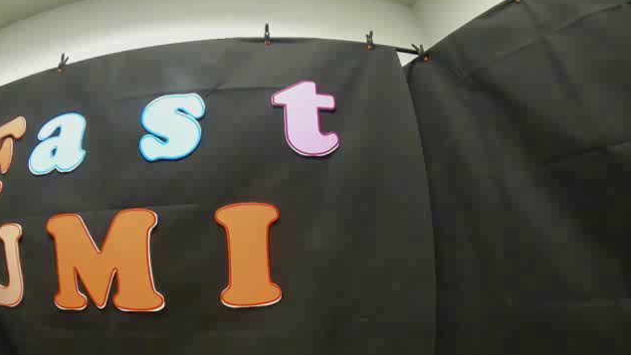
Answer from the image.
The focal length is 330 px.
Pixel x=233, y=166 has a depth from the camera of 862 millimetres.
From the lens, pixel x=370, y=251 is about 874 millimetres away.
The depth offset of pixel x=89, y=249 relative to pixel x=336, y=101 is -298 millimetres.
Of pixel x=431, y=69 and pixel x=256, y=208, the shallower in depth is pixel x=256, y=208.
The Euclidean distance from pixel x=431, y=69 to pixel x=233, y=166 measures 769 millimetres.
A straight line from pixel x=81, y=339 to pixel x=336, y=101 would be 1140 millimetres long.
